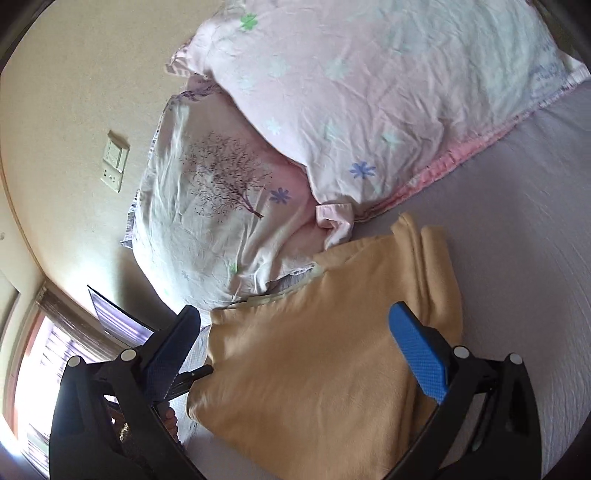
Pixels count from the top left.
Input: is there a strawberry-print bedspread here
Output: Nope.
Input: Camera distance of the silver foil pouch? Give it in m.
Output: The camera can't see the silver foil pouch from here.
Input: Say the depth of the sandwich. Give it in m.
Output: I don't see a sandwich.
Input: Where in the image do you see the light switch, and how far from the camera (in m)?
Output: [114, 158], 0.427 m
